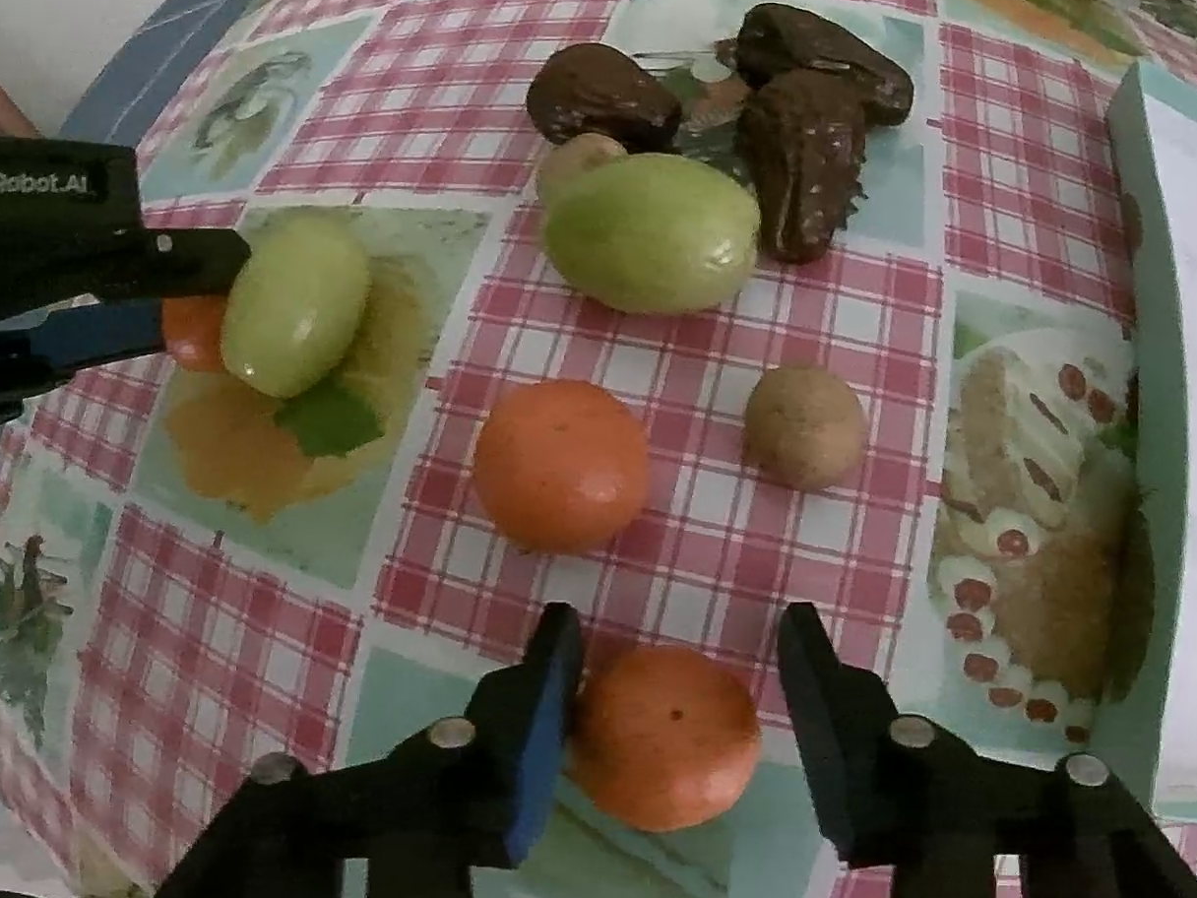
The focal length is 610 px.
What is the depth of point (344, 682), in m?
0.127
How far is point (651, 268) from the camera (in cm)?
12.3
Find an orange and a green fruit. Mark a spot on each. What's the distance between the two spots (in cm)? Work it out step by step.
Orange: pixel (558, 452), depth ≈ 11.1 cm
Green fruit: pixel (652, 230), depth ≈ 12.0 cm
Offset in the image plane ≈ 5.0 cm
Depth offset = 12.0 − 11.1 = 0.9 cm
Straight-line distance = √(offset in the image plane² + depth offset²) = √(5.0² + 0.9²) = 5.1 cm
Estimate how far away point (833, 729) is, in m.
0.081
